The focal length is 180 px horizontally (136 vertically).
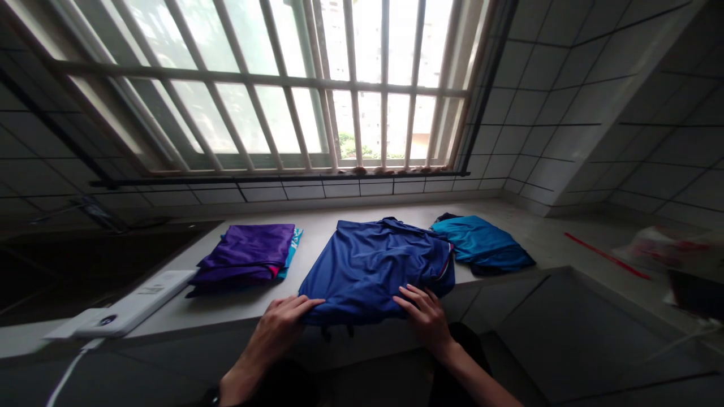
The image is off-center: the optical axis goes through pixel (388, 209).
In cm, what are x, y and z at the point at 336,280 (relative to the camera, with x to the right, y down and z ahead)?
(-12.0, 21.7, 40.8)

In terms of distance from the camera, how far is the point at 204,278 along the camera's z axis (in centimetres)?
37.0

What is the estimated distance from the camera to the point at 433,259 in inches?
18.67

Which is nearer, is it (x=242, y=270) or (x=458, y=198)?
(x=242, y=270)

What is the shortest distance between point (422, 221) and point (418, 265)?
1.011 ft

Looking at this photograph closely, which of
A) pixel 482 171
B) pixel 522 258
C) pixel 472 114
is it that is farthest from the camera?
pixel 482 171

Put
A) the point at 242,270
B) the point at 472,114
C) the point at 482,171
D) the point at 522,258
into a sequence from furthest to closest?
the point at 482,171
the point at 472,114
the point at 522,258
the point at 242,270

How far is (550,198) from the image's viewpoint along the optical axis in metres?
0.74

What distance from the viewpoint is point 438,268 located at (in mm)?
433

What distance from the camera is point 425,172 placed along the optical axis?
79.6cm

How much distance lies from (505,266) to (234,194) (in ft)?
3.15

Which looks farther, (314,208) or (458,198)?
(458,198)

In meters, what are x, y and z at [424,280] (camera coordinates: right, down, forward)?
(0.080, 0.211, 0.396)

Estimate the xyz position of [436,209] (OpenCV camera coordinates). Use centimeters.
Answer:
(22.1, 0.5, 82.1)

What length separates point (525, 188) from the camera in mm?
836

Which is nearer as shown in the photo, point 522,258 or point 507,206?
point 522,258

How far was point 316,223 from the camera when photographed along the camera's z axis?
675mm

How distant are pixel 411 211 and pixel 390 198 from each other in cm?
13.5

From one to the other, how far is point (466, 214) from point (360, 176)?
509mm

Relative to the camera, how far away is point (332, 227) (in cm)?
64.3

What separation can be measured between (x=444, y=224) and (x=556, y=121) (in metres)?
0.66

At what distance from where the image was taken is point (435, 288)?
0.39 metres

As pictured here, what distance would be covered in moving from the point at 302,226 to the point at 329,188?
0.764ft
